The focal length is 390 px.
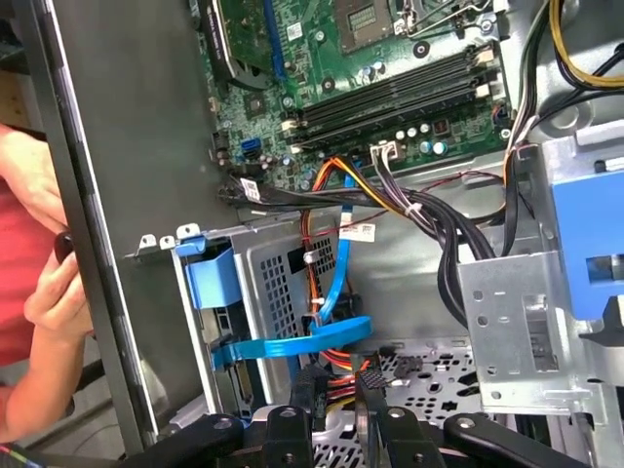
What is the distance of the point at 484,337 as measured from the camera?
14.8 centimetres

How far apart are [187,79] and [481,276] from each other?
30.7 cm

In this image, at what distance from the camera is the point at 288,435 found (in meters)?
0.10

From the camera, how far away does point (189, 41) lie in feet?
1.17

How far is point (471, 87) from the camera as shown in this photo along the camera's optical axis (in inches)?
10.11

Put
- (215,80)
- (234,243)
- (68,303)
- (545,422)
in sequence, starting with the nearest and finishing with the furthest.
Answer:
(545,422) < (234,243) < (215,80) < (68,303)

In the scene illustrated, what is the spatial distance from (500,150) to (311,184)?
0.481 feet

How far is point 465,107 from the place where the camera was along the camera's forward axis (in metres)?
0.27

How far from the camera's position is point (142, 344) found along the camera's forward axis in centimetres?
24.6

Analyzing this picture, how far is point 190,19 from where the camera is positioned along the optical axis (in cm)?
36.1

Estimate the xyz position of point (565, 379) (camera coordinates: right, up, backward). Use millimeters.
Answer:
(92, -51, -138)

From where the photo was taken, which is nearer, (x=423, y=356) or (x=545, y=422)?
(x=545, y=422)

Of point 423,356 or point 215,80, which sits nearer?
point 423,356

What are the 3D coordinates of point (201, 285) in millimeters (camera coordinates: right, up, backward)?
(-60, -26, -216)

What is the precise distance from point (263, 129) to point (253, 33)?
0.08 m

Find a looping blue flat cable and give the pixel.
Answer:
(302,343)

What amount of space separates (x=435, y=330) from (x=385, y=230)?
9.2 cm

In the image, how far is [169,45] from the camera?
329 millimetres
